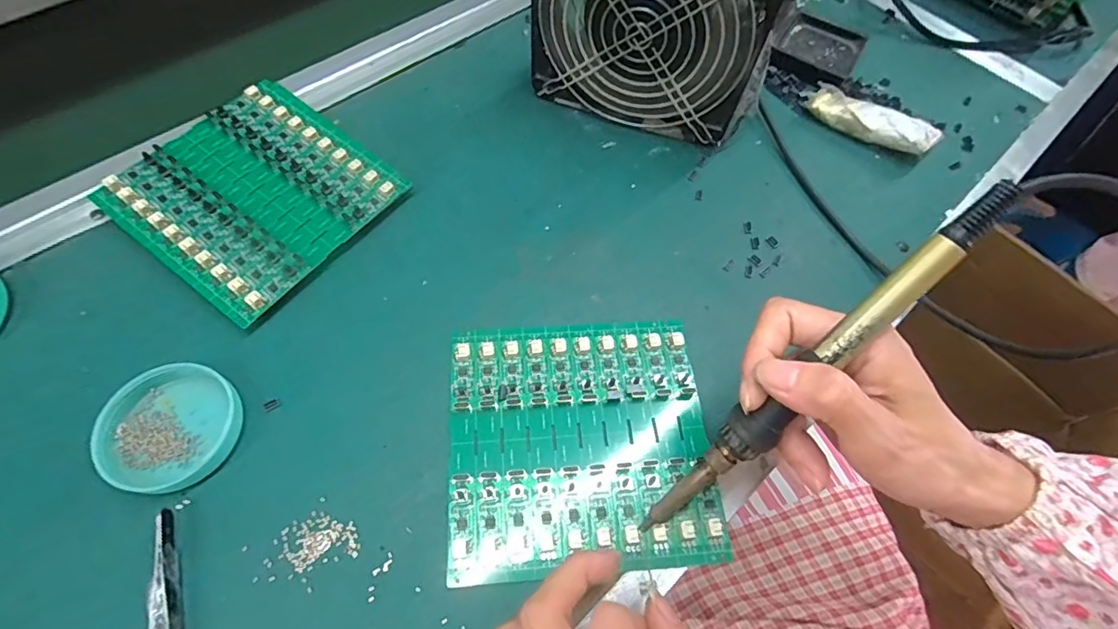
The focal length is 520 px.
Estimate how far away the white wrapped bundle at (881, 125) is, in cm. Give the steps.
Edge pixels: (807, 98), (933, 146)
Physical size ≈ 10.3 cm
Size in the image = √((933 − 807)² + (146 − 98)²) = 135 px
Depth = focal length × physical size ÷ size in the image = 520 × 10.3 ÷ 135 = 39.7 cm
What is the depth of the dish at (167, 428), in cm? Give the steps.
Edge pixels: (93, 426), (243, 426)
Physical size ≈ 7.9 cm
Size in the image = 243 − 93 = 150 px
Depth = focal length × physical size ÷ size in the image = 520 × 7.9 ÷ 150 = 27.4 cm
